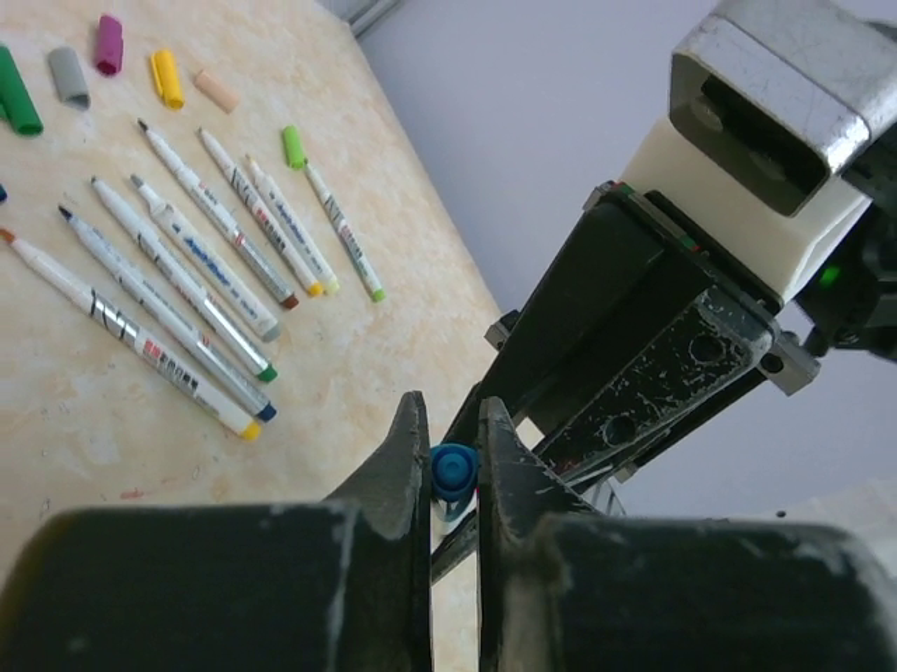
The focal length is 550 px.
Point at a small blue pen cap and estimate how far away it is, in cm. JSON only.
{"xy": [453, 462], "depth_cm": 9.9}
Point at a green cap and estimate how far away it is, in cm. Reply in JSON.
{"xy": [297, 160], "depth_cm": 43.4}
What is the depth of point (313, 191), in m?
0.45
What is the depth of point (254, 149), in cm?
40.3
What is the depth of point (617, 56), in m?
0.68
